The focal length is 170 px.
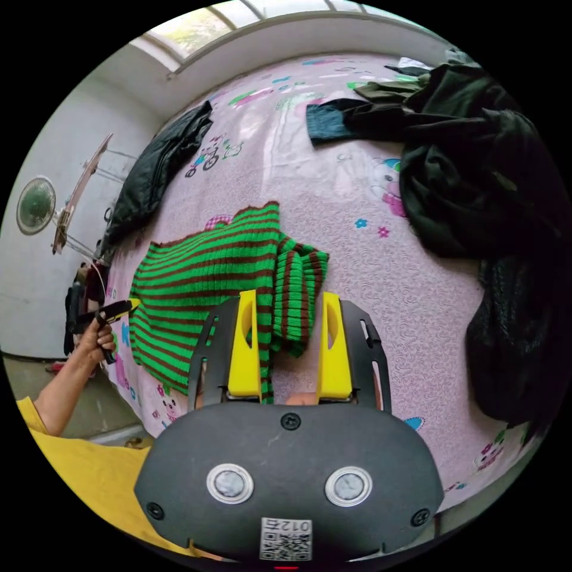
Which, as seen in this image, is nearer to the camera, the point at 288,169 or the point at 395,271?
the point at 395,271

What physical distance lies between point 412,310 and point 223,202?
15.63 inches

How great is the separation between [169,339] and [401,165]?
504 millimetres

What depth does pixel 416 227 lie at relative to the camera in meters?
0.18

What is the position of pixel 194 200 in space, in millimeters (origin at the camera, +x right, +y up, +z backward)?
(-242, 239, -370)

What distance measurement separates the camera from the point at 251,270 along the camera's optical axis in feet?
0.69

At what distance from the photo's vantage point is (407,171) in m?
0.18

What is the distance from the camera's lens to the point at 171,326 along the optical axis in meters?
0.26

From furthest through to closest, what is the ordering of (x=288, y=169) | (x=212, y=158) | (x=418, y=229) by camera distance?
1. (x=212, y=158)
2. (x=288, y=169)
3. (x=418, y=229)

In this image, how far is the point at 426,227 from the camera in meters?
0.17

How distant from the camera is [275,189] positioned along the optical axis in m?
0.28

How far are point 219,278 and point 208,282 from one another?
1.9 centimetres

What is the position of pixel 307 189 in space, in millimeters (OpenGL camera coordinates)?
(39, 174, -256)

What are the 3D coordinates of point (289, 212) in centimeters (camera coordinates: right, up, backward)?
(0.7, 12.9, -26.0)

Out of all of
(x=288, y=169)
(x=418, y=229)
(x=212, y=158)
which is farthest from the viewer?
(x=212, y=158)

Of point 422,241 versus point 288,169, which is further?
point 288,169

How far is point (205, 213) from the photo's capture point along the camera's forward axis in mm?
339

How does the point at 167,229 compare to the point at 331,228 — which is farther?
the point at 167,229

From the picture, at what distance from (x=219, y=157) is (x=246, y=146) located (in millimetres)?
92

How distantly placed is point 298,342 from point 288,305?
51mm

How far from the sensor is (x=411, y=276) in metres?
0.19

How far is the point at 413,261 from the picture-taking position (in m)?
0.19

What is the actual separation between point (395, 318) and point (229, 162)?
1.612ft
